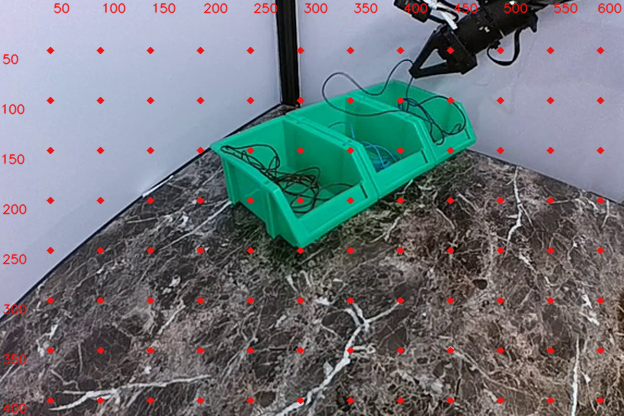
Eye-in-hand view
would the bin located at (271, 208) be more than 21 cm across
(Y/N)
N
